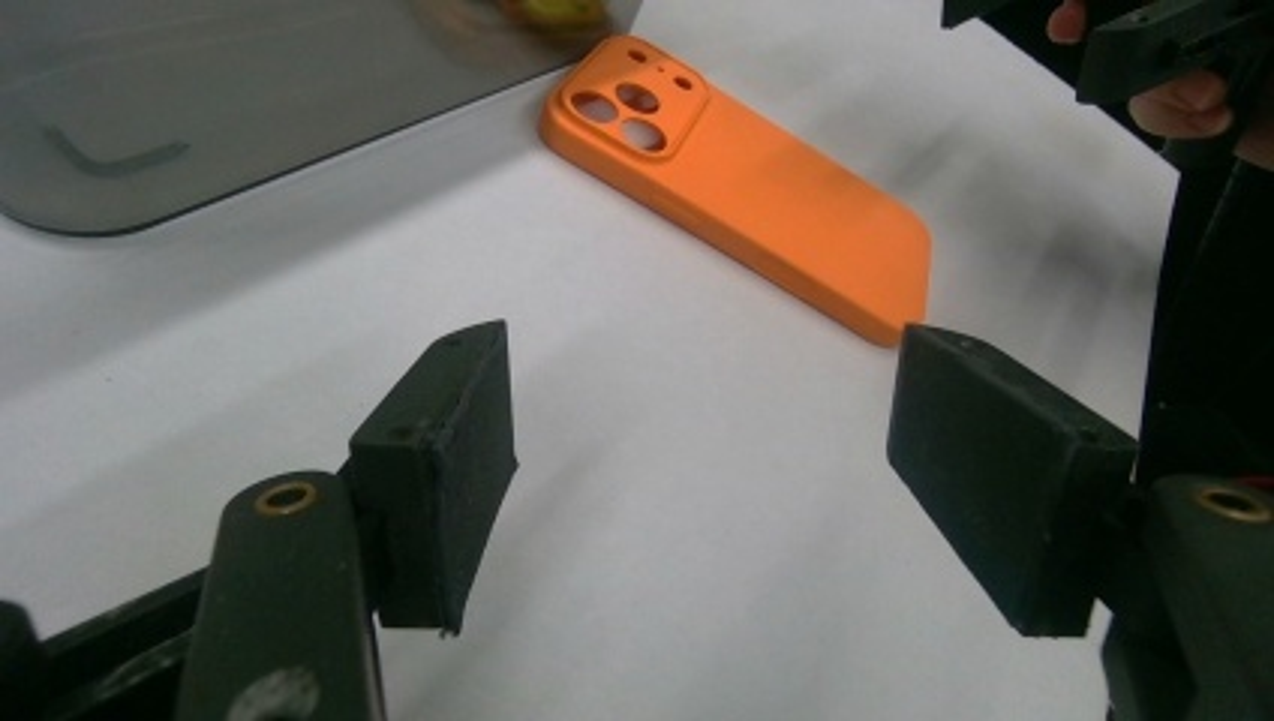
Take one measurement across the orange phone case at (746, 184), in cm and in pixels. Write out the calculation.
Real size ≈ 15.1 cm
Edges: (568, 77), (926, 292)
Apparent size = √((926 − 568)² + (292 − 77)²) = 418 px
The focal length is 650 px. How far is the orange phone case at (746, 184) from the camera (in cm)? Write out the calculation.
Depth = focal length × real size ÷ apparent size = 650 × 15.1 ÷ 418 = 23.5 cm
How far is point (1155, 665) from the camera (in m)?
0.066
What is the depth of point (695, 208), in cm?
21.7
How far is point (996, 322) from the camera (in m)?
0.268
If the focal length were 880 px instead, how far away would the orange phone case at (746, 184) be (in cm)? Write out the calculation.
Depth = focal length × real size ÷ apparent size = 880 × 15.1 ÷ 418 = 31.8 cm
